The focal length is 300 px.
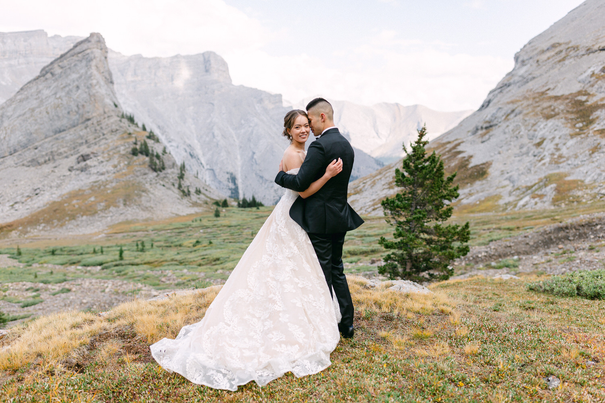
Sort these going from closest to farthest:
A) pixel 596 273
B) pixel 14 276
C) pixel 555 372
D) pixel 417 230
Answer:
pixel 555 372 < pixel 596 273 < pixel 417 230 < pixel 14 276

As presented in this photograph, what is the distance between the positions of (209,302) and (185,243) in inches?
1839

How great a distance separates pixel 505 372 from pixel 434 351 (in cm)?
122

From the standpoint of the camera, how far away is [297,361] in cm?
537

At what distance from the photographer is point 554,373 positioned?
484cm

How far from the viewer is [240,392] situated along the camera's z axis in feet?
15.7

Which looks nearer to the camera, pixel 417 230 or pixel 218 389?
pixel 218 389

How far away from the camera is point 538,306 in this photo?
9969 millimetres

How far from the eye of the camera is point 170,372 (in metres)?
5.32

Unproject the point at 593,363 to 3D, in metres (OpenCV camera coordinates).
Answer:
(4.94, 2.75, 5.11)

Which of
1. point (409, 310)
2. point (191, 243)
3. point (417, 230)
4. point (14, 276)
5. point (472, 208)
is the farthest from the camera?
point (472, 208)

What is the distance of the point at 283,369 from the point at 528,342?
16.2 ft

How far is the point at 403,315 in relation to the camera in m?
8.01

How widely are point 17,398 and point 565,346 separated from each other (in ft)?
30.8

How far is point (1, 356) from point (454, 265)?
89.6 feet

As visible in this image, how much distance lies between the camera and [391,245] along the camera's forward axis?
17812mm

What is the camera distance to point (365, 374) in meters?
5.08

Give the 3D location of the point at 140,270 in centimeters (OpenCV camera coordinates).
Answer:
(-1660, 709, 3091)

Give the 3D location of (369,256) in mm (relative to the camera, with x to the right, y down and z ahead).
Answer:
(7435, 6051, 33375)

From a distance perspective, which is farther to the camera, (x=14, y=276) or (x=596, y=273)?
(x=14, y=276)

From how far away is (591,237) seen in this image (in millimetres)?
23484

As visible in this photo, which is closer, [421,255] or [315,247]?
[315,247]

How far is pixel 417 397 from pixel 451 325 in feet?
11.6
